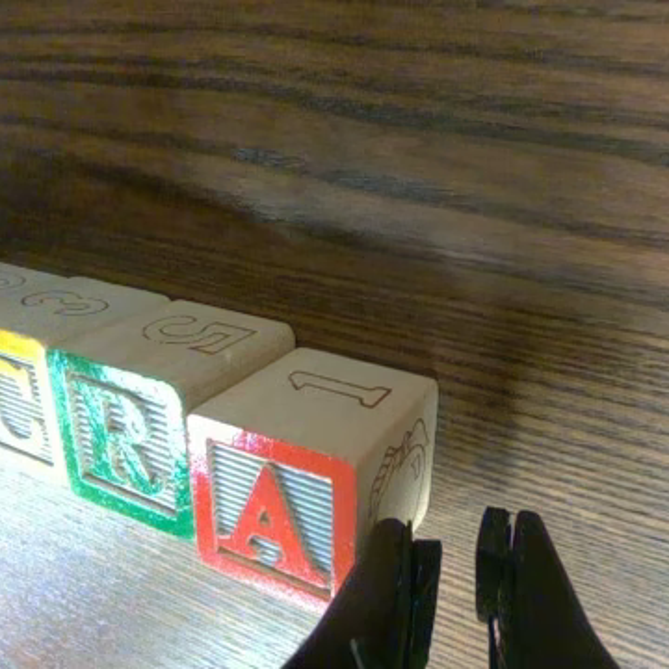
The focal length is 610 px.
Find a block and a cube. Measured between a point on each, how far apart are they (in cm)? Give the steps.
Block: at (314, 437), depth: about 8.7 cm
Cube: at (0, 331), depth: about 10.5 cm
Offset in the image plane: about 6.0 cm
Depth offset = 10.5 - 8.7 = 1.8 cm
Total distance = sqrt(offset in the image plane^2 + depth offset^2) = sqrt(6.0^2 + 1.8^2) = 6.3 cm
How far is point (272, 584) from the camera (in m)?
0.10
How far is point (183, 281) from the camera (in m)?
0.12
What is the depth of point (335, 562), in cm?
9.0
